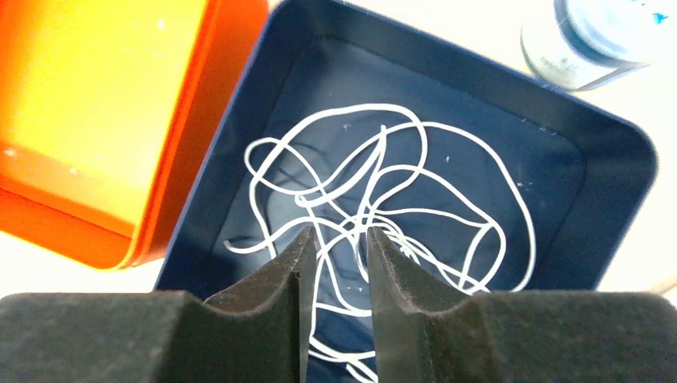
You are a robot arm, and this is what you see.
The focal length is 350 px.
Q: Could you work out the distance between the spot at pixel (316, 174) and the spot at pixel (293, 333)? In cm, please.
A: 14.2 centimeters.
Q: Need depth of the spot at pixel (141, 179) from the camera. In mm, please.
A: 229 millimeters.
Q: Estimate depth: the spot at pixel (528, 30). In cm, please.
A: 18.6 centimeters.
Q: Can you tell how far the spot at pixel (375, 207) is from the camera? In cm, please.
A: 20.7 centimeters.
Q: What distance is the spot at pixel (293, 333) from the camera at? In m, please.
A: 0.081 meters.
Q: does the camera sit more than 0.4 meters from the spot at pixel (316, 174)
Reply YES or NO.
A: NO.
